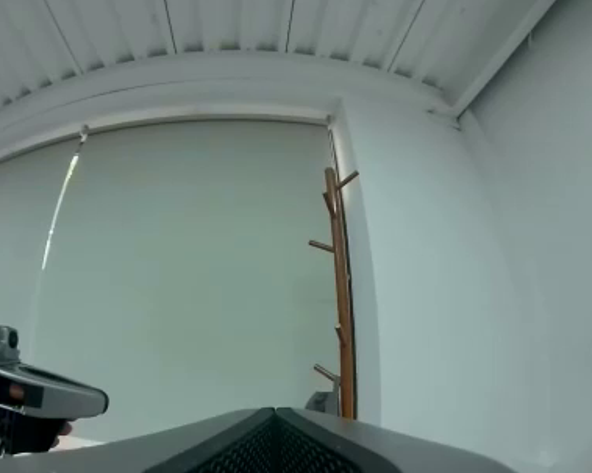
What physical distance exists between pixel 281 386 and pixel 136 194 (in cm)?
124.7

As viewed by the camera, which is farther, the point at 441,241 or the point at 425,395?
the point at 441,241

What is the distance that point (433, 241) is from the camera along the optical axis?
1074mm

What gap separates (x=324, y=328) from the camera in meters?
1.074

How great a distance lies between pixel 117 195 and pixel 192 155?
47.1 centimetres

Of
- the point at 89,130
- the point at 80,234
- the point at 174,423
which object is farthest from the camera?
the point at 89,130

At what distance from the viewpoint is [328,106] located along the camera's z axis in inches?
54.32

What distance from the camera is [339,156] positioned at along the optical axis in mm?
1342

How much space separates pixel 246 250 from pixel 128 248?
1.970 ft

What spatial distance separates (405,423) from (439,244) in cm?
84.3

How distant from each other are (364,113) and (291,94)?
1.389 ft

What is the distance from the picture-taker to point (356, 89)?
1378mm

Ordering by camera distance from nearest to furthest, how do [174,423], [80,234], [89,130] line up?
[174,423] → [80,234] → [89,130]

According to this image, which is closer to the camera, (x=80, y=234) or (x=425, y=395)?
(x=425, y=395)

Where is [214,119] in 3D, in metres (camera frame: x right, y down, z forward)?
(-0.485, -0.736, 1.391)

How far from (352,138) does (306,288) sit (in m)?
0.803

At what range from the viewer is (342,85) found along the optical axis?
1357 mm

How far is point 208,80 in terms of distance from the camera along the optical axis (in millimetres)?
1207

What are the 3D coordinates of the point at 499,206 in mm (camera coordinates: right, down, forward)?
(1232, -235, 1229)

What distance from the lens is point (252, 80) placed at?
4.071 feet

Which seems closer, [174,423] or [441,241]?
[174,423]

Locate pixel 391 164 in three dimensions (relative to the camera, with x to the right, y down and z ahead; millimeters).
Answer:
(487, -381, 1195)

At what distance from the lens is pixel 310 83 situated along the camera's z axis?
130.8 centimetres
